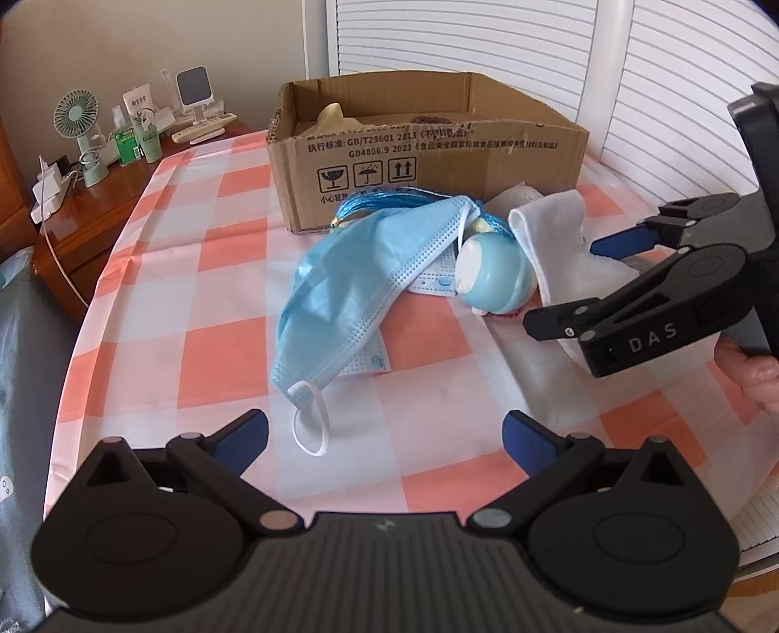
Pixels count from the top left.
Query: How far does the camera sit from the checked tablecloth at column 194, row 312? Use inches. Return JSON.
Result: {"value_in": 8}
Query: Compared to 1 inch, is the pale blue ball wider? Return JSON.
Result: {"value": true}
Query: What is the depth value of the wooden nightstand? Use inches. Return JSON.
Result: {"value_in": 18}
